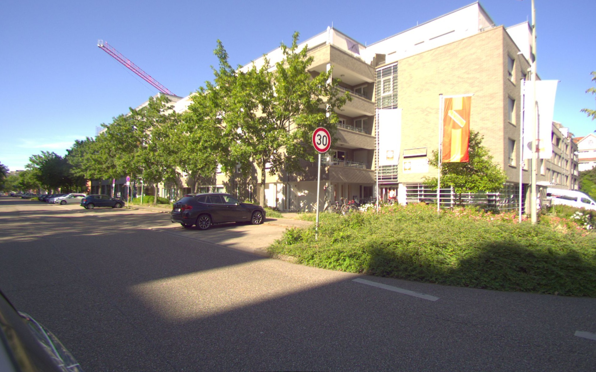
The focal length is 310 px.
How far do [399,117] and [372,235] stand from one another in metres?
11.8

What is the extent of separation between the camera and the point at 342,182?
24140 mm

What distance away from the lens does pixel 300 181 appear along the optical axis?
24.6 metres

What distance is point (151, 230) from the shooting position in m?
13.6

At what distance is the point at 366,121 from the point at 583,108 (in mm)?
16273

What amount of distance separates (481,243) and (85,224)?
17799 mm

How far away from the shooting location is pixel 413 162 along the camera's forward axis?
79.0 feet

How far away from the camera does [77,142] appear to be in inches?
2015

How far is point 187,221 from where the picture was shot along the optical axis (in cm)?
1247

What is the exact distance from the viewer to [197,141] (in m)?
19.0

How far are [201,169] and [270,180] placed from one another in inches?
238

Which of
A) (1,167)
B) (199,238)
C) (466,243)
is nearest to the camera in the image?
(466,243)

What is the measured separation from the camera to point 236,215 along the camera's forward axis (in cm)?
1403

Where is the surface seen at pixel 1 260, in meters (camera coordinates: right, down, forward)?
(-6.65, 1.67, 7.06)

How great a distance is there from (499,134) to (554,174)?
124ft

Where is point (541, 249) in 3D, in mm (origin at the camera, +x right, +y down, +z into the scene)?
(4581, 1162, 5717)

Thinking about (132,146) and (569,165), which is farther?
(569,165)

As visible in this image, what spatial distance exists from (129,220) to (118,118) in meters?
18.7

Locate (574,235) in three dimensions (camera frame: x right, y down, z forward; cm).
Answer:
(528, 93, 582)

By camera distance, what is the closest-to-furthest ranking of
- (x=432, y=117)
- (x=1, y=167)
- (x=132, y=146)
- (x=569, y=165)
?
(x=432, y=117), (x=132, y=146), (x=569, y=165), (x=1, y=167)

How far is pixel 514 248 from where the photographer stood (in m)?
5.78

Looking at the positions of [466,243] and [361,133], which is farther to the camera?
[361,133]

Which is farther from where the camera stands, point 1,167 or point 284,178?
point 1,167
